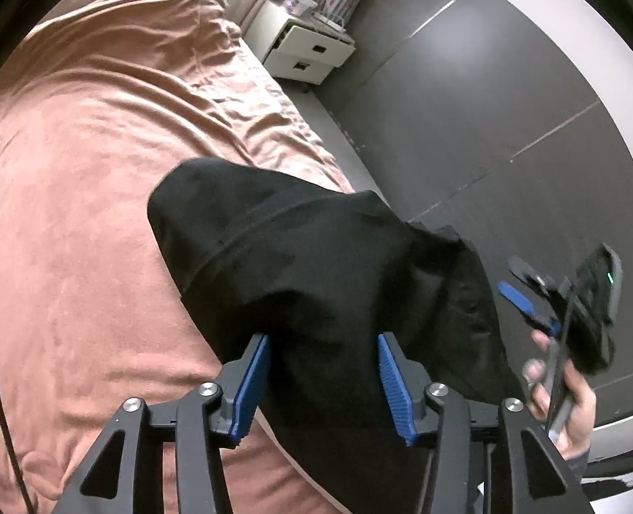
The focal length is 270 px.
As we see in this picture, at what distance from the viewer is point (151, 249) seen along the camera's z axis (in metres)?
0.217

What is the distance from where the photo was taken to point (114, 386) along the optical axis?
0.151 meters

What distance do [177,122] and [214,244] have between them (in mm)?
255

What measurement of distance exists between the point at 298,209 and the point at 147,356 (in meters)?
0.175

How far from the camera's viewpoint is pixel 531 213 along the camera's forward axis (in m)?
0.780

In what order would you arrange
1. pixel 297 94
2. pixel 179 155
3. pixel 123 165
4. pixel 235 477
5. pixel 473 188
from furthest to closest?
pixel 297 94 → pixel 473 188 → pixel 179 155 → pixel 123 165 → pixel 235 477

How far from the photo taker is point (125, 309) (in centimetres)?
18.3

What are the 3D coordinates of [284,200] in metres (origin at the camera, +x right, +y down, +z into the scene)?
(-0.018, -0.031, 0.142)

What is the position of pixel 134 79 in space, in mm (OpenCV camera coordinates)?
(-267, -263, 255)

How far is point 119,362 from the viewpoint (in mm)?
163

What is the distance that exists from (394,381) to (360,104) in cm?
132.8

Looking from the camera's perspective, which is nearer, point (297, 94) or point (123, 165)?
point (123, 165)

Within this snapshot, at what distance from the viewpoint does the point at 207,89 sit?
1.055 ft

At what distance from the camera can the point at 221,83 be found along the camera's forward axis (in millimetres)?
345

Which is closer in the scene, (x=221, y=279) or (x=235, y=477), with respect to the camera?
(x=221, y=279)

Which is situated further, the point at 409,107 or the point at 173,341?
the point at 409,107

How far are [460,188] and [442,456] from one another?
1136 millimetres

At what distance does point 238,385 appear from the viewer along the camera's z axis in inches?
3.12

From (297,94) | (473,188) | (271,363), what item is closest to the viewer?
(271,363)

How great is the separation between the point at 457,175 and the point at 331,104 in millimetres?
740

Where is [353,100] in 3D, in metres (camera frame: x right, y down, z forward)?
(0.180, -0.778, 1.152)

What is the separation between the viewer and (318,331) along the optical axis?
0.117m

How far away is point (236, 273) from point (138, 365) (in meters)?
0.145
